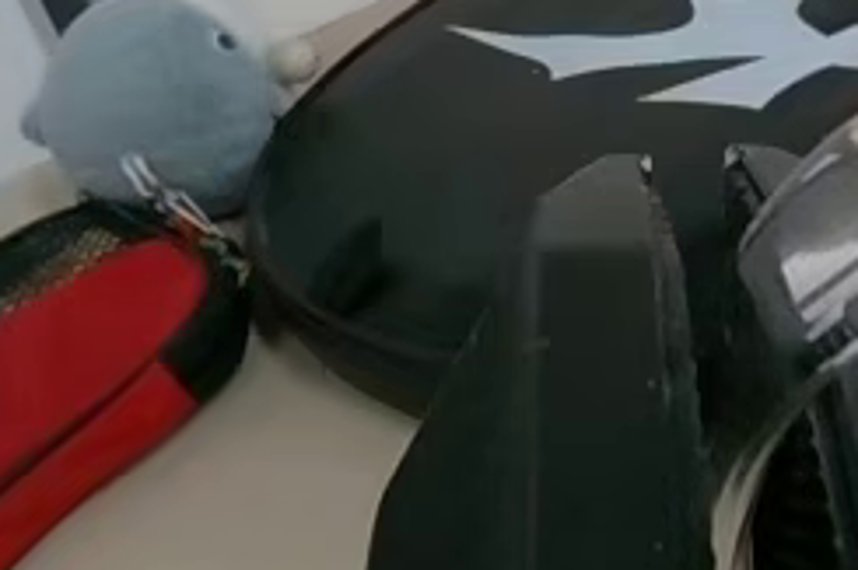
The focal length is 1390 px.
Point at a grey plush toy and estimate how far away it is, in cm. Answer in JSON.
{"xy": [155, 99], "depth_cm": 39.1}
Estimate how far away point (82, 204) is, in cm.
41.3
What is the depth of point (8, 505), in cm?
31.2
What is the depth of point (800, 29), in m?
0.357
